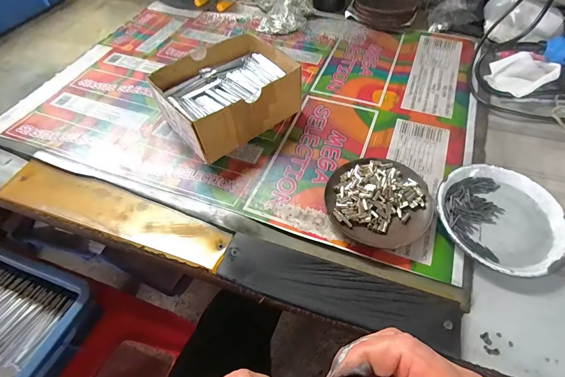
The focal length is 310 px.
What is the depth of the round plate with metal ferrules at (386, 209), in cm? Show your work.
Edge pixels: (324, 203), (434, 203)
True size ≈ 12.1 cm
Size in pixels = 434 - 324 = 110 px
Distance from the camera = focal length × true size / size in pixels = 310 × 12.1 / 110 = 34.1 cm
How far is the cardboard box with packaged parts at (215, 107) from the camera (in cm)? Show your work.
Edge pixels: (172, 128), (295, 61)
True size ≈ 18.8 cm
Size in pixels = √((295 - 172)² + (128 - 61)²) = 140 px
Distance from the camera = focal length × true size / size in pixels = 310 × 18.8 / 140 = 41.6 cm
